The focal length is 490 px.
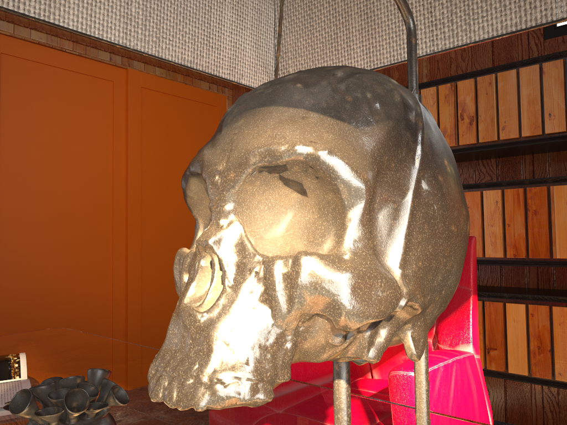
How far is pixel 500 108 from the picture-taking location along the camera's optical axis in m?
2.26

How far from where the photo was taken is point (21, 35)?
2681 millimetres

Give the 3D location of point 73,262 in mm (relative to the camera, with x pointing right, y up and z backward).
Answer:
(-1236, -295, -2889)

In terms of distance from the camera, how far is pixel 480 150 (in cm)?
233

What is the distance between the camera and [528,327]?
218 cm

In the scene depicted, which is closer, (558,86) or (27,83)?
(558,86)

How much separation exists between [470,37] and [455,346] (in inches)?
48.9

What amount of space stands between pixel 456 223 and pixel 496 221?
2.22m

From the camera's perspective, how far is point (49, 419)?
46 centimetres

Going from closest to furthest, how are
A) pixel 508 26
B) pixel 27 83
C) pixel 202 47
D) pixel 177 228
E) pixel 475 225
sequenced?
1. pixel 508 26
2. pixel 202 47
3. pixel 475 225
4. pixel 27 83
5. pixel 177 228

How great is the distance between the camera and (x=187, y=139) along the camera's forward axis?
354 centimetres

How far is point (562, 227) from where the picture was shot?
6.82ft

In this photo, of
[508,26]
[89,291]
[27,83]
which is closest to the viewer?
[508,26]

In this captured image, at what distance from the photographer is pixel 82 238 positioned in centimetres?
294

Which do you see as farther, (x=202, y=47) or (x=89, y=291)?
(x=89, y=291)

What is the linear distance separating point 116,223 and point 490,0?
3.02 m

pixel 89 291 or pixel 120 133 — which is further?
pixel 120 133

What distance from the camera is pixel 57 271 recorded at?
2.82m

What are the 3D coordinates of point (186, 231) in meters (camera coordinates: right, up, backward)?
(-0.69, -0.13, -3.50)

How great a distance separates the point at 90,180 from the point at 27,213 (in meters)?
0.42

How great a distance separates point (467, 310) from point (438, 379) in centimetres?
32

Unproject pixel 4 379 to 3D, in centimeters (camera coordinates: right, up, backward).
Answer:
(-63, -38, -111)

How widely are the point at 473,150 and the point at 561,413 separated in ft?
4.33
